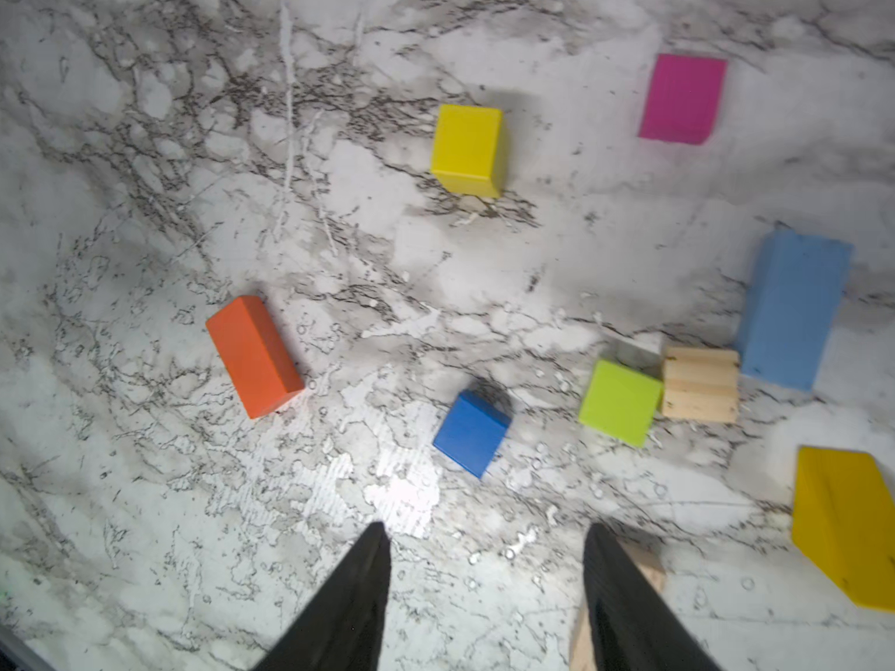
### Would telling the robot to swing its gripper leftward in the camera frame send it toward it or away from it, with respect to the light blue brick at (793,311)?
away from it

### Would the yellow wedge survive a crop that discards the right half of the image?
no

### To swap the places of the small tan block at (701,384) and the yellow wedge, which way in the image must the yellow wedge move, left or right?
left

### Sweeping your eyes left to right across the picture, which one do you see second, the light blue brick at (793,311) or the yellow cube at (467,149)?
the light blue brick

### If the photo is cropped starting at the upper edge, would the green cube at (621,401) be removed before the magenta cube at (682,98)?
no

